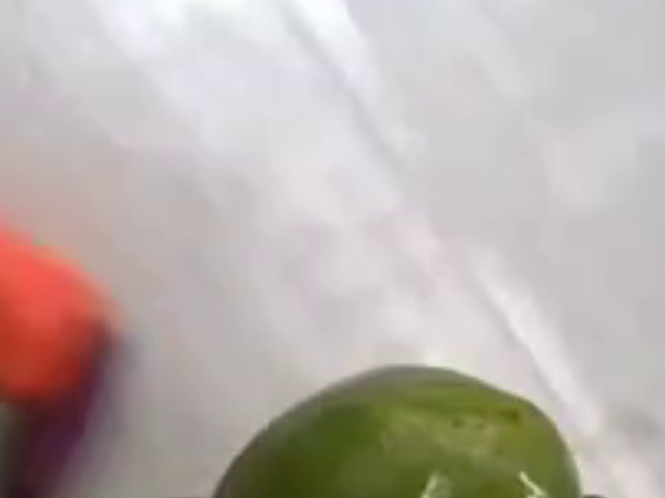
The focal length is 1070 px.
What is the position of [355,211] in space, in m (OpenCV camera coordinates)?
(0.006, -0.010, 0.316)

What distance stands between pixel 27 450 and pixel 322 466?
218mm

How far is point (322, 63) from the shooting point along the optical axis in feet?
1.010

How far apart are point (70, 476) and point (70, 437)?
0.016 metres

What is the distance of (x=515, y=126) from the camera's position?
32.5 centimetres

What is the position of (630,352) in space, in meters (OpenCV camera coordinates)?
(0.096, 0.034, 0.346)

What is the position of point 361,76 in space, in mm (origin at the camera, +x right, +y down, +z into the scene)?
(8, -48, 311)

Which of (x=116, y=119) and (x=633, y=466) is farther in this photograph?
(x=633, y=466)

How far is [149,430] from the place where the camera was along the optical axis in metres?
0.309

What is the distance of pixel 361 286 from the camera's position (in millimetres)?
320

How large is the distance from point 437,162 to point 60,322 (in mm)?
120

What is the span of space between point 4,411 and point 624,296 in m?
0.194

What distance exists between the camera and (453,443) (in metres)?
0.089

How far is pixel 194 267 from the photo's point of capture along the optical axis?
1.005 feet

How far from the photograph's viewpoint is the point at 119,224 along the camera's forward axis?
11.78 inches

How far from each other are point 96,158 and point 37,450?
82mm

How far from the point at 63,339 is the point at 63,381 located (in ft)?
0.040

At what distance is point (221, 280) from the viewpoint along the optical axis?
30.9 cm

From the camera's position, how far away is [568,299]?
338 mm
